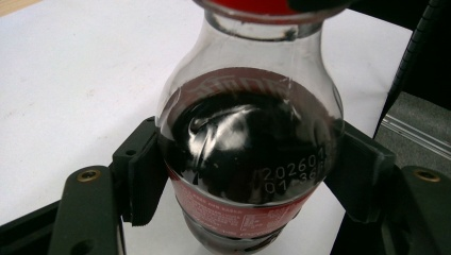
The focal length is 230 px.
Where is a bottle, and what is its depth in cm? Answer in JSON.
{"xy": [249, 119], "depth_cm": 6.4}
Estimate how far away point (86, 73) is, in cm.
27.3
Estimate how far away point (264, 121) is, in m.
0.06
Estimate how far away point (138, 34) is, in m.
0.32
